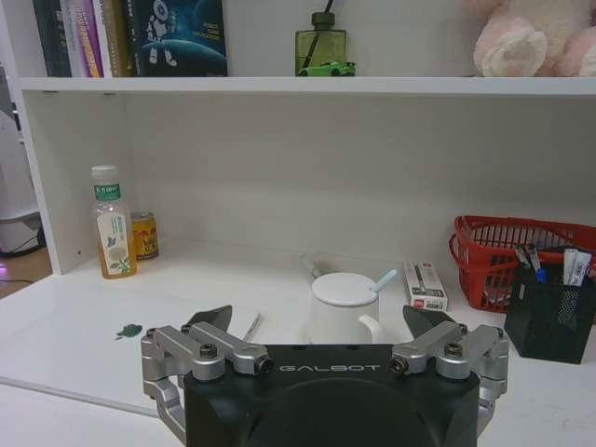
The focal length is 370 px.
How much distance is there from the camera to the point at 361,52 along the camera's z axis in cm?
65.9

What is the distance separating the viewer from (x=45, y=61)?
61.1 cm

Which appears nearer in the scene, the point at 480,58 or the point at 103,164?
the point at 480,58

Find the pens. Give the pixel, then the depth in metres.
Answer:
(535, 261), 0.498 metres

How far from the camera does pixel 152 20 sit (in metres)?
0.568

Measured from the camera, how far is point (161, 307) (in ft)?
1.814

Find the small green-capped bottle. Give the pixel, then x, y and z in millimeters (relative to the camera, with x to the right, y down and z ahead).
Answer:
(322, 48), at (39, -311, 635)

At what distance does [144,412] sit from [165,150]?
23.07 inches

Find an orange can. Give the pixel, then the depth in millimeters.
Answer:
[144,236], 727 millimeters

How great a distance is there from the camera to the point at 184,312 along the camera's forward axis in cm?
54.3

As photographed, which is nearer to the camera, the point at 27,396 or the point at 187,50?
the point at 27,396

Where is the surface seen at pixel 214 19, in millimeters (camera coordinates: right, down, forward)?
(-158, -383, 668)

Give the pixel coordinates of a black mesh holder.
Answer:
(548,321)

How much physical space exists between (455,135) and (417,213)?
0.525 ft

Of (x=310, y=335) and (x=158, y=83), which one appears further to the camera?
(x=158, y=83)

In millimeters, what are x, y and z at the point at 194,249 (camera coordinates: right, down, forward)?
(-235, 48, 808)

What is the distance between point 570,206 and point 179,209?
2.598 feet

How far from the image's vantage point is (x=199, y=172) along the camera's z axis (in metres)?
0.807

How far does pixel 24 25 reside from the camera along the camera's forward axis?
0.573m

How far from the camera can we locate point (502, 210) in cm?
68.3

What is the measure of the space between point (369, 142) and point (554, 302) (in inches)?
15.89
